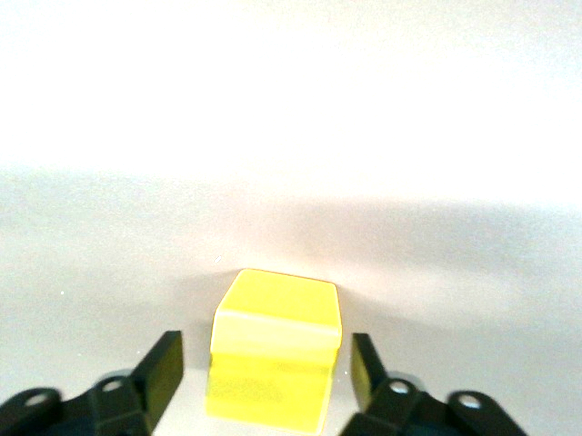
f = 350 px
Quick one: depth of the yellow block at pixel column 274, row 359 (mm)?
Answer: 134 mm
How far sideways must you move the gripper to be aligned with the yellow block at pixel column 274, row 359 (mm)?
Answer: right 3 mm
